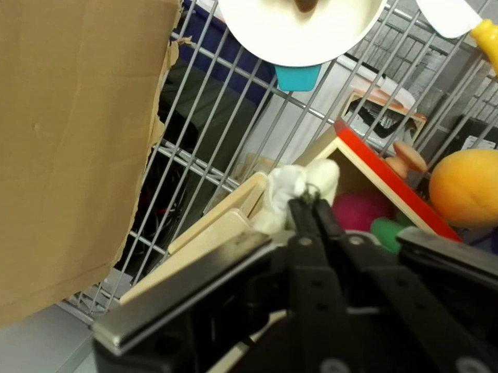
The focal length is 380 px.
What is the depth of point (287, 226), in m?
0.172
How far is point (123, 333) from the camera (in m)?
0.085
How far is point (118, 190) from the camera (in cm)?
41.9
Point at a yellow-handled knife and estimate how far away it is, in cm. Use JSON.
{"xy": [454, 19], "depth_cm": 29.8}
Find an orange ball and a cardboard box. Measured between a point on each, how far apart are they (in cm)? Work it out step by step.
Orange ball: pixel (477, 177), depth ≈ 28.5 cm
Cardboard box: pixel (37, 71), depth ≈ 26.0 cm
Offset across the image ≈ 32.4 cm
Depth offset = 28.5 - 26.0 = 2.5 cm
Distance = √(offset across the image² + depth offset²) = √(32.4² + 2.5²) = 32.5 cm
